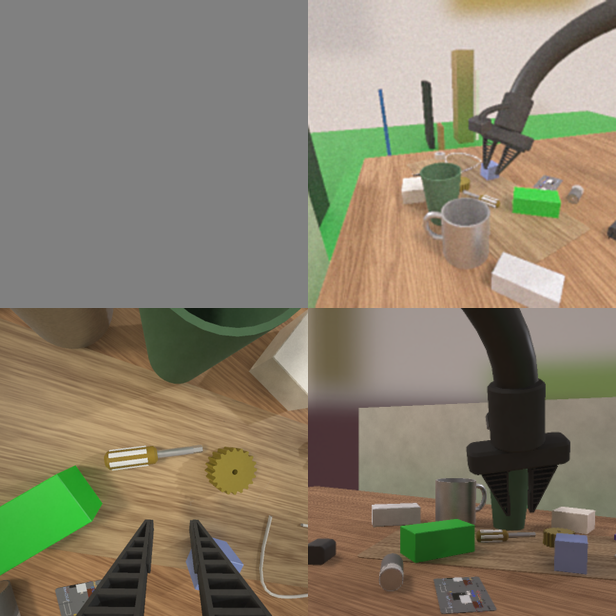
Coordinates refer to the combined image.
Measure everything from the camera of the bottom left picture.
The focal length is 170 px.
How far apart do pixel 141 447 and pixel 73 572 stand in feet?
0.530

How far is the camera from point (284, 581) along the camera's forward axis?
220 millimetres

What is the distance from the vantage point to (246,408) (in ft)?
0.587

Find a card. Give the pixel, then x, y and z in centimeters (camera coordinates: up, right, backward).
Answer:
[74, 596], at (-15.4, -9.0, -20.4)

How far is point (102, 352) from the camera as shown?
0.165 metres

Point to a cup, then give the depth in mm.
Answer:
(201, 339), 71 mm

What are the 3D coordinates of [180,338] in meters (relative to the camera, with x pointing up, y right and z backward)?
(0.056, 0.013, -0.077)

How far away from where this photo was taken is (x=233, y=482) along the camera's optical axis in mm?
170

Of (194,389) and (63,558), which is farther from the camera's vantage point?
(63,558)

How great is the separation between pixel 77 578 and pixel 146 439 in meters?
0.176

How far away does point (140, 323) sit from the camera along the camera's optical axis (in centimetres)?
16.2

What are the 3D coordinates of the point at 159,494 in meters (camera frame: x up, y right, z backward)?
(-0.035, 0.007, -0.189)

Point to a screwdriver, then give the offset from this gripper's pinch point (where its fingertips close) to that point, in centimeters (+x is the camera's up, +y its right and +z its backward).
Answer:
(143, 455), offset (5.5, -2.4, -2.9)

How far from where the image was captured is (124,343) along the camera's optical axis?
0.165 metres

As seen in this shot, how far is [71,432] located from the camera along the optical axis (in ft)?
0.570

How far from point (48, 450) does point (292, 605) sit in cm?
37.1

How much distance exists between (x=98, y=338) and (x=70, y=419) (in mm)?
78

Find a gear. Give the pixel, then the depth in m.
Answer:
(226,468), 0.167 m

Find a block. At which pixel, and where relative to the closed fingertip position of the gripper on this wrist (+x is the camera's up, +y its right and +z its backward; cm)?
(30, 523), offset (0.0, -11.3, -1.2)

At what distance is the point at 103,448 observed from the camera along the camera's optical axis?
0.584 ft
